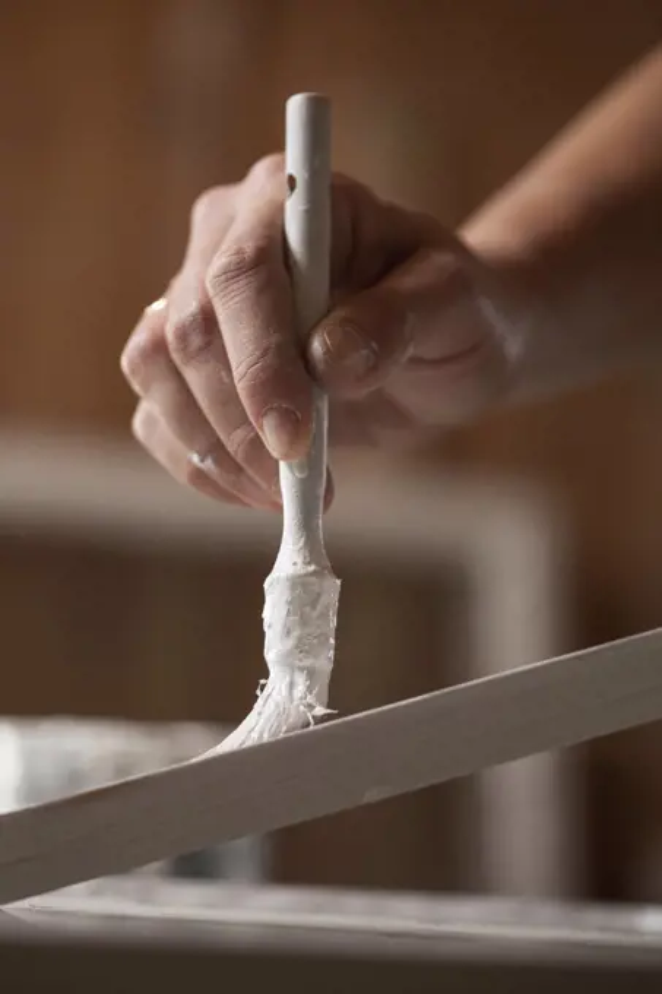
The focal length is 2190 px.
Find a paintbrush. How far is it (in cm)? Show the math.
Location: (303, 480)
Opposite edges: (285, 731), (314, 94)
Span in pixels = sqrt((314 - 285)^2 + (731 - 94)^2) = 638 px
True span ≈ 19.4 cm
Distance = focal length * true span / span in pixels = 2190 * 19.4 / 638 = 66.6 cm
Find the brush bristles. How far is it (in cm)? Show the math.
Location: (293, 658)
Opposite edges: (269, 740), (317, 570)
Span in pixels = sqrt((317 - 269)^2 + (740 - 570)^2) = 177 px
True span ≈ 5.3 cm
Distance = focal length * true span / span in pixels = 2190 * 5.3 / 177 = 65.6 cm
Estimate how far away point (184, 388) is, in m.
0.76
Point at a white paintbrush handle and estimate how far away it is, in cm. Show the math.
Location: (306, 313)
Opposite edges: (306, 563), (310, 94)
Span in pixels = sqrt((310 - 306)^2 + (563 - 94)^2) = 469 px
True span ≈ 14.4 cm
Distance = focal length * true span / span in pixels = 2190 * 14.4 / 469 = 67.2 cm
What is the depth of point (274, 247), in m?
0.70
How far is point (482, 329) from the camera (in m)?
0.80
